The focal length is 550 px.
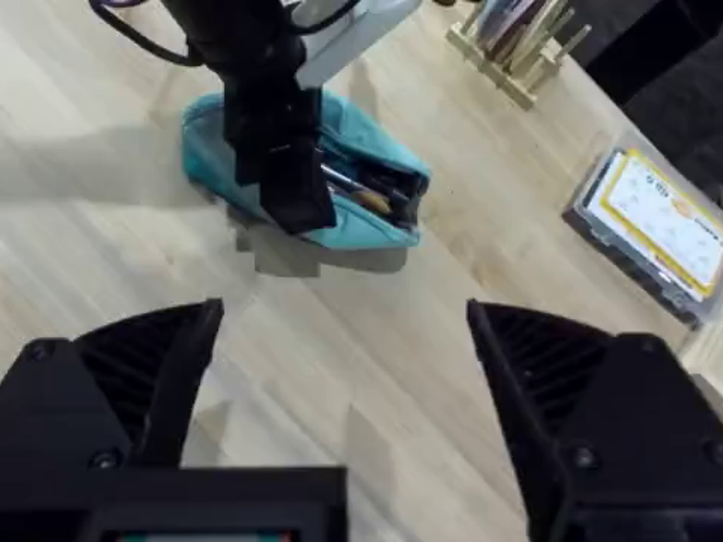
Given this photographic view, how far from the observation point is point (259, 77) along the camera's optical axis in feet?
1.104

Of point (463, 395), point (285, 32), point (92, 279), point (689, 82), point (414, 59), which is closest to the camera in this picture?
point (285, 32)

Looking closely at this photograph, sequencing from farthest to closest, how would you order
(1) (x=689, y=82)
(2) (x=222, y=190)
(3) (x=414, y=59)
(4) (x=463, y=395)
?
(1) (x=689, y=82)
(3) (x=414, y=59)
(4) (x=463, y=395)
(2) (x=222, y=190)

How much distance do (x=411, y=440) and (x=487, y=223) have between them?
9.23 inches

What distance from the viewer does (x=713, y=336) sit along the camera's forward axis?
61.3 centimetres

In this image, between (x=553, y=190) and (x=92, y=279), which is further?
(x=553, y=190)

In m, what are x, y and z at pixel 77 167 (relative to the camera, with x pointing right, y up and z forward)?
(-0.244, 0.089, 0.462)

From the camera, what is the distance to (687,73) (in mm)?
2155

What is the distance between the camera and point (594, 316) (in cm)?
59.5

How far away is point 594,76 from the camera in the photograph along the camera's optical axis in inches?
63.39

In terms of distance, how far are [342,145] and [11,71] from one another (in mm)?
297

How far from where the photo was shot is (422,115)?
58.9cm

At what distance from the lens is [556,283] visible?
0.590m

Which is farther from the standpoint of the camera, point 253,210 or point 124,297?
point 253,210

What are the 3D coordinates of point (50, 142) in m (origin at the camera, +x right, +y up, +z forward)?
(-0.267, 0.111, 0.460)

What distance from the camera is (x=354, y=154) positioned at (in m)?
0.464

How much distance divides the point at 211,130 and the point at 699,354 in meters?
0.546

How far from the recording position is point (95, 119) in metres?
0.478

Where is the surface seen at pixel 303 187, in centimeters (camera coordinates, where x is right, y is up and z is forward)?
(-3.8, 5.5, 35.9)

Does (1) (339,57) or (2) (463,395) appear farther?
(2) (463,395)

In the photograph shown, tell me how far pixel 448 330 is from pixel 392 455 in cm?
12.8

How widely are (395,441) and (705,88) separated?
228.6cm

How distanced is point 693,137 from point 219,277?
2145mm
